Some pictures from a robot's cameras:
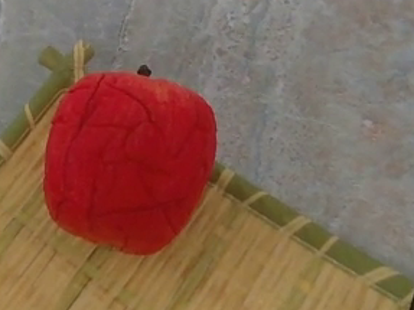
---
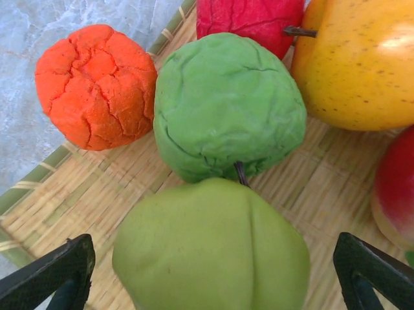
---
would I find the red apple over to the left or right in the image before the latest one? left
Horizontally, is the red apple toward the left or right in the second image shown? right
